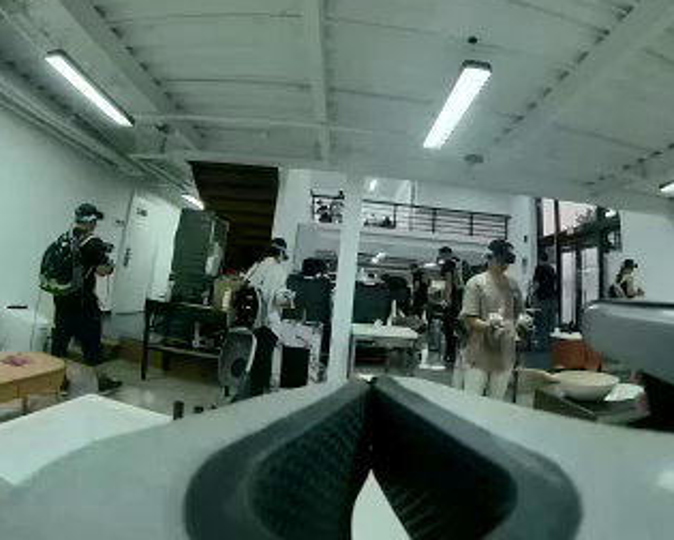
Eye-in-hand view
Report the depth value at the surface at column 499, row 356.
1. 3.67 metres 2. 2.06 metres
2
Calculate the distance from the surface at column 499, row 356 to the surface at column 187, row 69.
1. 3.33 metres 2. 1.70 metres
1
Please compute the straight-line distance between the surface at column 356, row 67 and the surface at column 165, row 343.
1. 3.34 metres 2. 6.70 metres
1
